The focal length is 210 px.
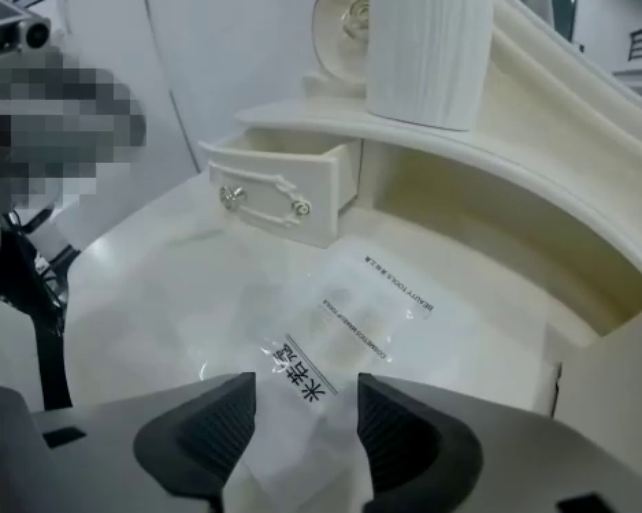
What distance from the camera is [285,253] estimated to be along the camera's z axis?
0.173 meters

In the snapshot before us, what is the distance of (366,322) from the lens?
12.7 cm

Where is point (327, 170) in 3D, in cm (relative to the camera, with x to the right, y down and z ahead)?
(0.5, -5.4, 12.6)

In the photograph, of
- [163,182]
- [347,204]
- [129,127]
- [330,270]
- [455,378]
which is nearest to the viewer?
[129,127]

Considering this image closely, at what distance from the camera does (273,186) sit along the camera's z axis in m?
0.149

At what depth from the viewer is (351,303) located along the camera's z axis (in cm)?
13.8

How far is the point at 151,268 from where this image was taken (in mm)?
171

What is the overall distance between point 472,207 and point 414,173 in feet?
0.266

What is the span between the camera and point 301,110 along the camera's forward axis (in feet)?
0.619

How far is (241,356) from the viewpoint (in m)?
0.113

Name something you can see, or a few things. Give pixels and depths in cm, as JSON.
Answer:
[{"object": "packet", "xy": [300, 393], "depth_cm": 9.8}, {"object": "small drawer", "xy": [277, 189], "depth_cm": 14.9}]

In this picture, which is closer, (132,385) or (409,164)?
(132,385)

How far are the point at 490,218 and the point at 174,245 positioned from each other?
1.156 feet

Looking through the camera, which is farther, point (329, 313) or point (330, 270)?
point (330, 270)

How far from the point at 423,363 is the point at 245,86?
0.608 meters

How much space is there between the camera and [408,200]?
227mm

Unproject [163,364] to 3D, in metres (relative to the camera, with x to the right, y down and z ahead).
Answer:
(-0.107, 0.073, 0.107)

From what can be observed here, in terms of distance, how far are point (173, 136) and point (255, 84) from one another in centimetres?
47.0
